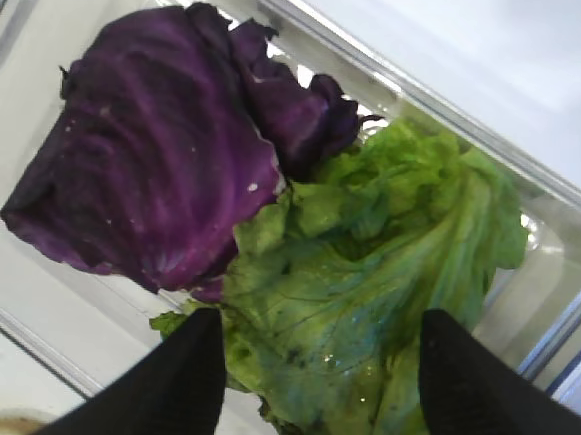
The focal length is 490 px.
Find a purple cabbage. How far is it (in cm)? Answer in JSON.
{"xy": [178, 127], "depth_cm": 15.4}
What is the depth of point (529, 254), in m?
0.181
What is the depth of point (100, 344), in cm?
21.0
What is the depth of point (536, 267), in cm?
18.1
